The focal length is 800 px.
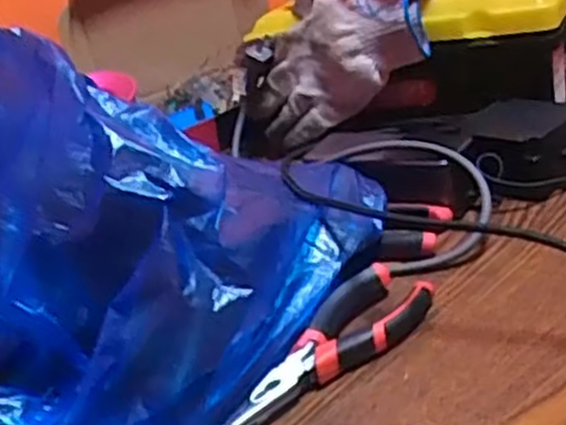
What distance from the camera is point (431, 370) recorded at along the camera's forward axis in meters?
0.44

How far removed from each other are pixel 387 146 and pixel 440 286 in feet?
0.39

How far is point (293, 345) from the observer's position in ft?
1.51

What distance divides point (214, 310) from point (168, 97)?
1.645 feet

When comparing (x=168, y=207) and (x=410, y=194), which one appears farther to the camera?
(x=410, y=194)

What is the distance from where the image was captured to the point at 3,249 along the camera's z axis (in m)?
0.45

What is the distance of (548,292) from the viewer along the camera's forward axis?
47.3 centimetres

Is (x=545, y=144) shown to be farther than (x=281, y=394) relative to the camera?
Yes

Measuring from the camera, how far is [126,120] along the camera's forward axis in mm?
453

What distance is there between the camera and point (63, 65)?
435mm

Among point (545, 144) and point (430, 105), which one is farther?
point (430, 105)

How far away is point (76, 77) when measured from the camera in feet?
1.43

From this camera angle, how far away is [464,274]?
51.4 centimetres

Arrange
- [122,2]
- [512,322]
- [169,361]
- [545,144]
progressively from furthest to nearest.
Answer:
[122,2], [545,144], [512,322], [169,361]

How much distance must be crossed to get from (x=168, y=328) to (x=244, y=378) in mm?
65

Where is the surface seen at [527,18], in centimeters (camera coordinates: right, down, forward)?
(18.9, -15.0, 60.1)

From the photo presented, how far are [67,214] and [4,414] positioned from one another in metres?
0.11

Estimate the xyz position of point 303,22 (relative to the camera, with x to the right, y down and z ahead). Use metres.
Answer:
(0.018, -0.167, 0.699)

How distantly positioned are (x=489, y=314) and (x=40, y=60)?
0.965 feet

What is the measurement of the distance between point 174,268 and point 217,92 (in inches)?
19.53

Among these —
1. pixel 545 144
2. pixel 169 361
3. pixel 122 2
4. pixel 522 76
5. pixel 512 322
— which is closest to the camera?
pixel 169 361

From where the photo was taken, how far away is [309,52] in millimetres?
697

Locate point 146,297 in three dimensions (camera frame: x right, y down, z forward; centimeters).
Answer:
(-6.6, 4.1, 40.2)
